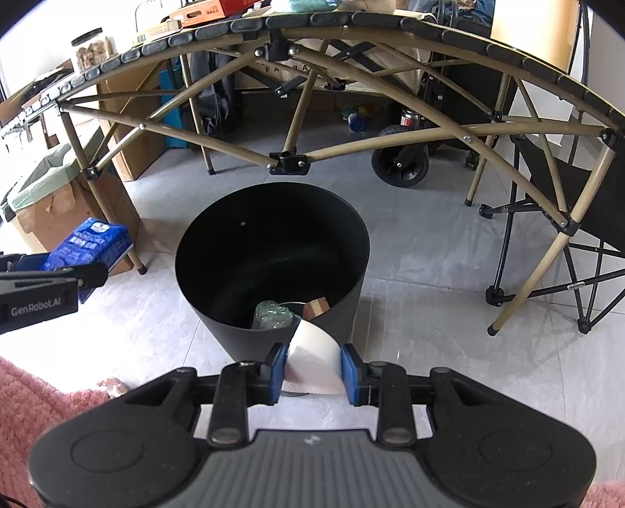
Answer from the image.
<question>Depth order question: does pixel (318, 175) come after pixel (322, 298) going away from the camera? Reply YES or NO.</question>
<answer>YES.</answer>
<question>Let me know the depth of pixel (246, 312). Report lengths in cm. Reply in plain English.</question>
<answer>Pixel (246, 312) is at a depth of 50.7 cm.</answer>
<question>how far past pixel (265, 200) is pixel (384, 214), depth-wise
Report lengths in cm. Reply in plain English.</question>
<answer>The camera's distance to pixel (384, 214) is greater than its distance to pixel (265, 200) by 35.1 cm.</answer>
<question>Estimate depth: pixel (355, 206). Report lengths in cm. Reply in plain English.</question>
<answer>The z-distance from the camera to pixel (355, 206) is 75.9 cm.</answer>
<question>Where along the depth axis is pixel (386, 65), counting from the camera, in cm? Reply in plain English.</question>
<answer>The depth at pixel (386, 65) is 57.0 cm.</answer>
